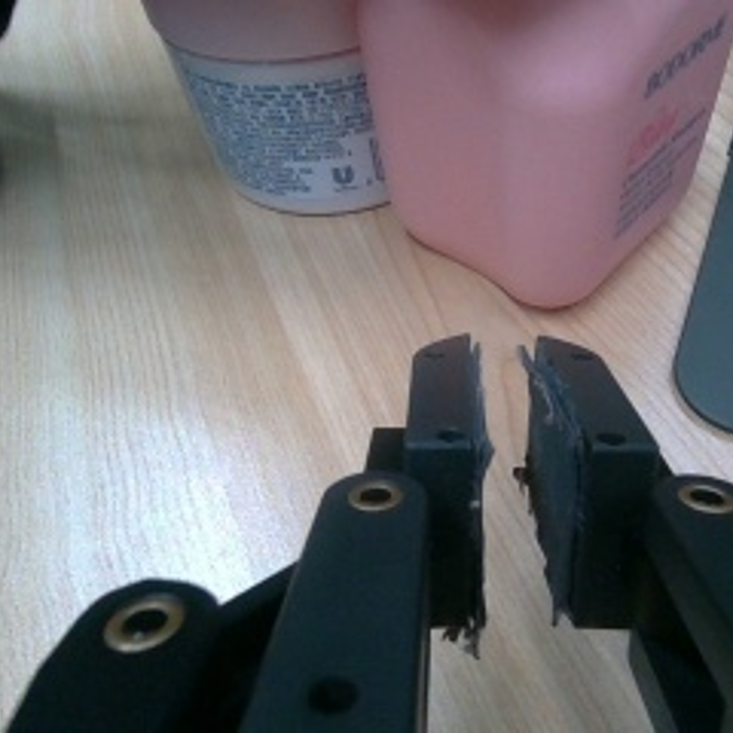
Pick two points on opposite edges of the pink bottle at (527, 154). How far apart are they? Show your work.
True size ≈ 8.2 cm
Edge pixels: (383, 154), (697, 154)
Size in pixels = 697 - 383 = 314 px
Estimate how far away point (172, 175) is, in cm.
22.4
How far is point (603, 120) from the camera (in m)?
0.13
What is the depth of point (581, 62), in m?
0.12
